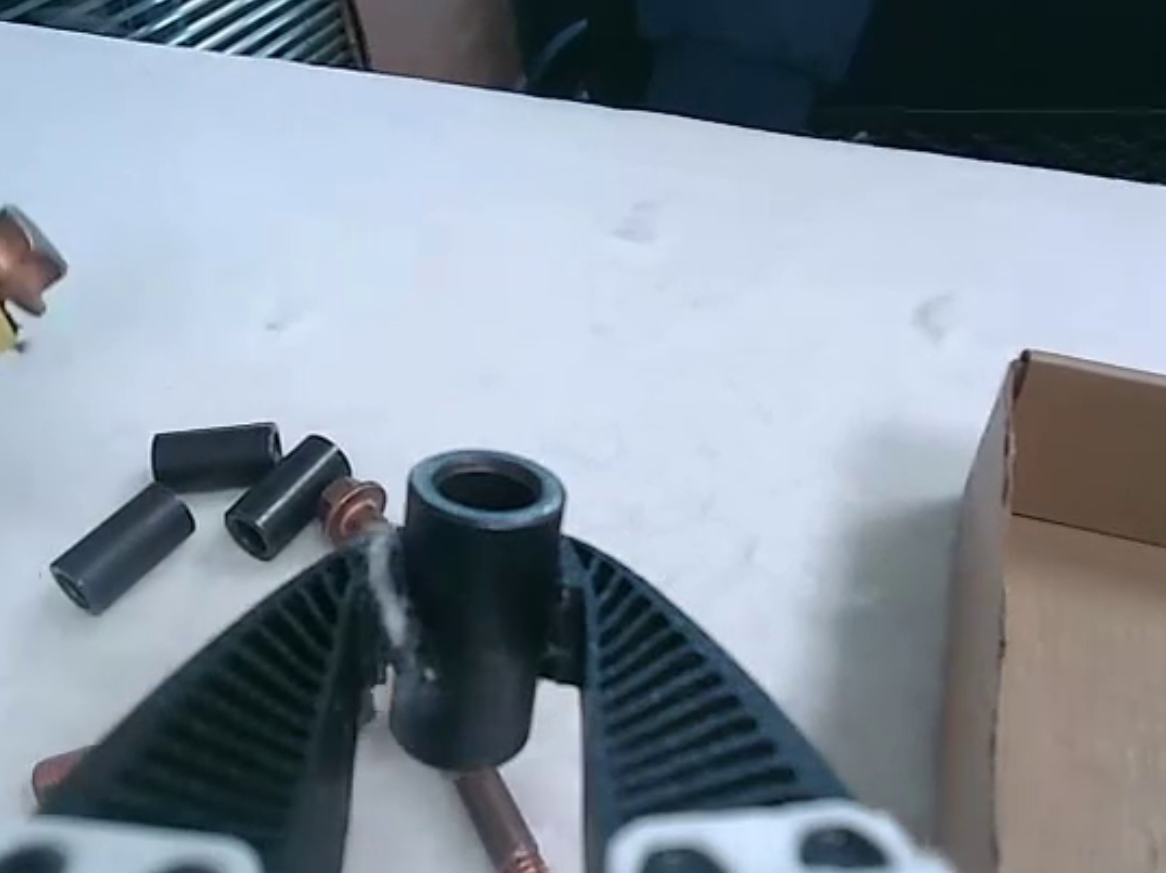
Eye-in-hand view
Query: How big is the black sleeve along its longest side (centimetres)?
Result: 4.2
Query: Before the grasp: does the black sleeve fit within a 4 centimetres grip aperture?
Result: yes
